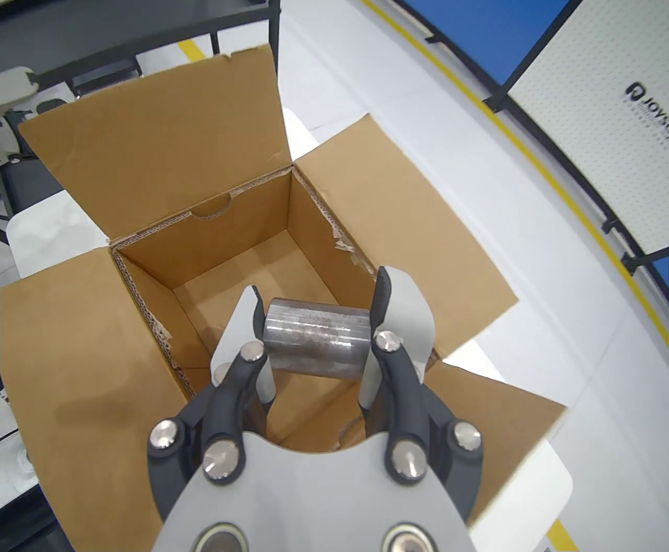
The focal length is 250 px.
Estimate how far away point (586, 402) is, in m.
1.16
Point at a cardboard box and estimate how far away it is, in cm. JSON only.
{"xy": [177, 161], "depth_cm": 24.2}
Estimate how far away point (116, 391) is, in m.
0.20
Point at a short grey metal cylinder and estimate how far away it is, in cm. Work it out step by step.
Pixel: (307, 338)
Edge pixels: (311, 374), (321, 304)
Span in the image = √((321 − 311)² + (374 − 304)²) = 71 px
Physical span ≈ 3.1 cm
Distance from the camera = focal length × physical span ÷ span in the image = 250 × 3.1 ÷ 71 = 10.9 cm
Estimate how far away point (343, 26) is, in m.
1.75
